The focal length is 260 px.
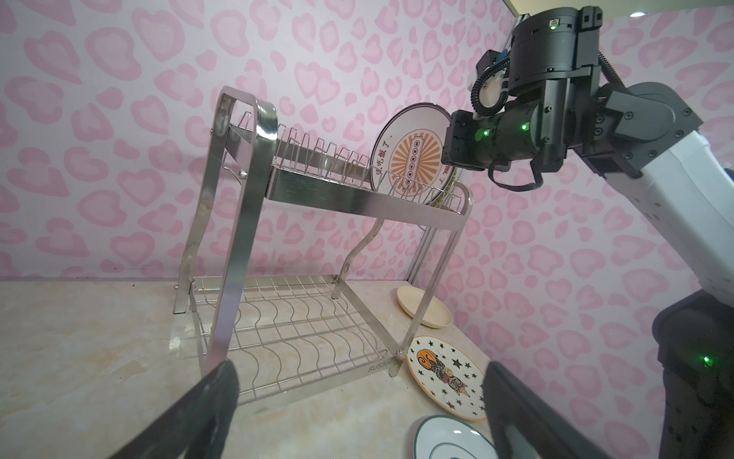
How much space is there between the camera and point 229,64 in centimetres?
52.0

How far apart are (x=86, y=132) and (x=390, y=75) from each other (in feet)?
2.202

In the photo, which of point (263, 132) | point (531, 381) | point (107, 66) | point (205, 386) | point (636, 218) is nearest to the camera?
point (205, 386)

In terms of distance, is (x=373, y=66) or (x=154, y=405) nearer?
(x=154, y=405)

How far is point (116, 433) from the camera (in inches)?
12.51

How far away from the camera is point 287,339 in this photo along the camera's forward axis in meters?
0.547

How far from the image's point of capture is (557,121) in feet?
0.823

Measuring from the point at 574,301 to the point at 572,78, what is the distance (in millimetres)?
660

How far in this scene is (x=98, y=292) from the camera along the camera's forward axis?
0.487 metres

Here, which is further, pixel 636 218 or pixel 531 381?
pixel 531 381

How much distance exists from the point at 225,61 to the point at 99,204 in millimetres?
358

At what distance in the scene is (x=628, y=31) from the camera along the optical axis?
66.1 cm

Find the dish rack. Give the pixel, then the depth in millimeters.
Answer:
(379,365), 502 millimeters

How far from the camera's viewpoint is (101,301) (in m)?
0.472

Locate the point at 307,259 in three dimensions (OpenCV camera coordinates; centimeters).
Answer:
(-15.5, 8.6, 80.4)

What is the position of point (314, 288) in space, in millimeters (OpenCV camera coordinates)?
(-126, 160, 748)

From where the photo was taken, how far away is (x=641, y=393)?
576 mm

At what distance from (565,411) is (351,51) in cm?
102.9
